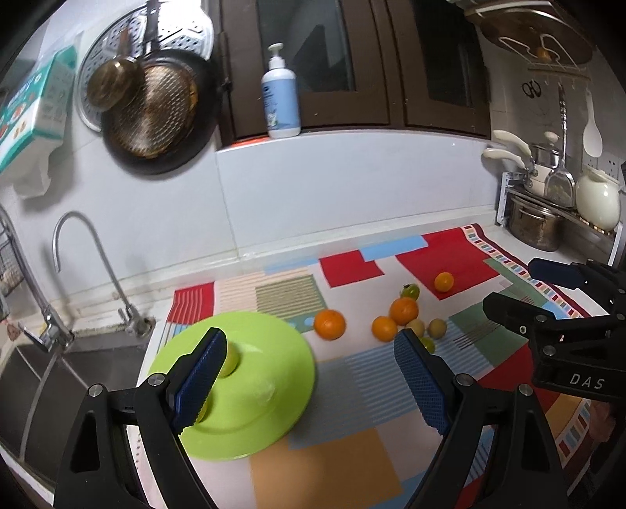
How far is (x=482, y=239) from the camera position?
0.484 m

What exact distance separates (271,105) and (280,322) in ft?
1.159

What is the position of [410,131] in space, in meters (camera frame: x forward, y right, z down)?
(0.423, 0.213, -0.286)

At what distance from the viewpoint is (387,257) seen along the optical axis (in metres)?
0.463

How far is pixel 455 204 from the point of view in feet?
1.693

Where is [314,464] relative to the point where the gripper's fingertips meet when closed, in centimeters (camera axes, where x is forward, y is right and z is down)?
(3.5, 0.4, 14.7)

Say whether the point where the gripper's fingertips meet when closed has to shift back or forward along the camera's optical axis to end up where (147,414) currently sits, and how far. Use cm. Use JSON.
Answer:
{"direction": "back", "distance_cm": 8.0}

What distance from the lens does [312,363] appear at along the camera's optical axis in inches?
9.94

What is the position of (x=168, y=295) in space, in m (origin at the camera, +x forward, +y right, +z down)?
(0.426, -0.289, 0.059)

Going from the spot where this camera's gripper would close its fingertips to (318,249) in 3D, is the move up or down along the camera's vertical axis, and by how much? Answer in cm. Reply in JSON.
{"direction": "up", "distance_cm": 6.7}

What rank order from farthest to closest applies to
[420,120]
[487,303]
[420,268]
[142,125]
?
[420,120]
[420,268]
[142,125]
[487,303]

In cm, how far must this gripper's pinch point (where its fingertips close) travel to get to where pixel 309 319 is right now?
21.7

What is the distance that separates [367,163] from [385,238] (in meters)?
0.160

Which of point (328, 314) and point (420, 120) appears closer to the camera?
point (328, 314)

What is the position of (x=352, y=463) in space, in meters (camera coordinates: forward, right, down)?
(0.162, 0.039, 0.179)

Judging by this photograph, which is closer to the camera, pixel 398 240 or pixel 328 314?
pixel 328 314

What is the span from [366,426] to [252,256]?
350mm

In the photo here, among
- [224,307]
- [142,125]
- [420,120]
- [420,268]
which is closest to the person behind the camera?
[142,125]

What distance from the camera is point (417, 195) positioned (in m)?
0.480

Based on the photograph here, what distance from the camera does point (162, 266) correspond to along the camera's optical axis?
417 millimetres

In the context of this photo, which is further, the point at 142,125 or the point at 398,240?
the point at 398,240

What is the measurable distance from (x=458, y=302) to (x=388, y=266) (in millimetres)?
153

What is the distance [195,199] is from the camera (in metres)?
0.377

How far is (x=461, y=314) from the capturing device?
0.304 metres

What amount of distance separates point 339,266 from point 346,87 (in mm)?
382

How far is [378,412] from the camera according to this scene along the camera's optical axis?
0.206 meters

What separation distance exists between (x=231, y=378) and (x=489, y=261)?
0.519m
